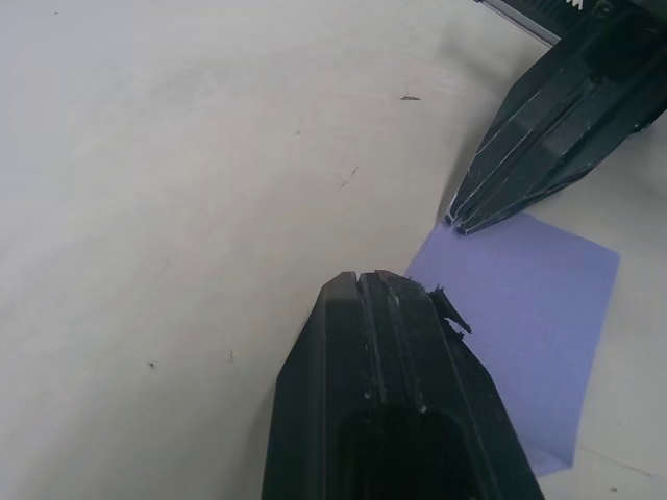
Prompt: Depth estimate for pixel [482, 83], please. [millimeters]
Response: I'd say 152 mm.

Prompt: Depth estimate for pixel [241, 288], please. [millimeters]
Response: I'd say 99 mm.

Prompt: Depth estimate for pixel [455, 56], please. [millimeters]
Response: I'd say 160 mm.

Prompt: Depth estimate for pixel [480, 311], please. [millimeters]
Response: I'd say 100 mm.

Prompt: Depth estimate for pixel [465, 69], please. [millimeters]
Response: I'd say 156 mm.

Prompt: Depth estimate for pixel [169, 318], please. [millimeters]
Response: I'd say 91 mm.

